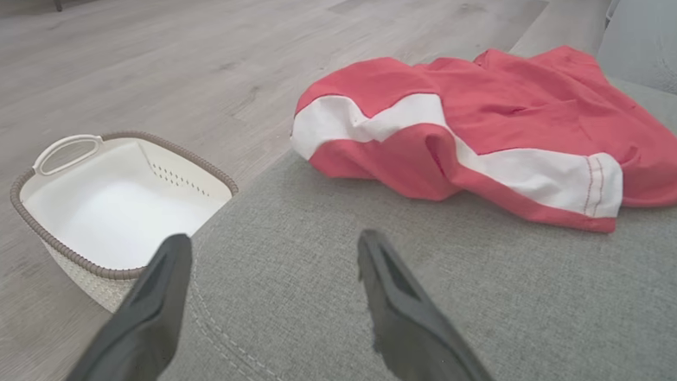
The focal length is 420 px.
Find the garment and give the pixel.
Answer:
(497,121)

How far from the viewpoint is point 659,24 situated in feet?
2.627

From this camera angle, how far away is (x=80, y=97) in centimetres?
103.8

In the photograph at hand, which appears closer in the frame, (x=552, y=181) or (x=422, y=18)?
(x=552, y=181)

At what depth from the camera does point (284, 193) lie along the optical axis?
0.279m

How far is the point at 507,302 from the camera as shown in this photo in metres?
0.216

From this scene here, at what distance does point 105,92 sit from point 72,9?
31.31 inches

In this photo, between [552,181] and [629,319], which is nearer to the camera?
[629,319]

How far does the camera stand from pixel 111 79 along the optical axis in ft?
3.719

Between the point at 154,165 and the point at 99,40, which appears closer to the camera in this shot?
the point at 154,165

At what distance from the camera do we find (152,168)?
661mm

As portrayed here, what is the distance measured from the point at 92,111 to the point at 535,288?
1078 mm

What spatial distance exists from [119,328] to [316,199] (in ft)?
0.666

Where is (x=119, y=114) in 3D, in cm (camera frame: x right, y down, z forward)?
(-54.4, -19.3, 99.3)

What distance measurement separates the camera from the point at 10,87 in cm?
104.0

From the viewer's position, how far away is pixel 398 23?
1.724m

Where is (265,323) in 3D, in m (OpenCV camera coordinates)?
(-0.036, 0.067, 0.208)

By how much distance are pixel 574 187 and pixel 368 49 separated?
1.308m

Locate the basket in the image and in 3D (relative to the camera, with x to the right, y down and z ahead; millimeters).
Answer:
(117, 200), at (-354, 14, 634)
